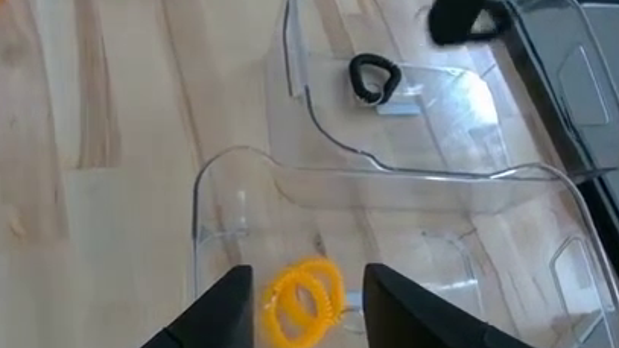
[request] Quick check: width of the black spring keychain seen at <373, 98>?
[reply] 4.6 cm
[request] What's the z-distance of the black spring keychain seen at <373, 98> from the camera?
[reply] 42.9 cm
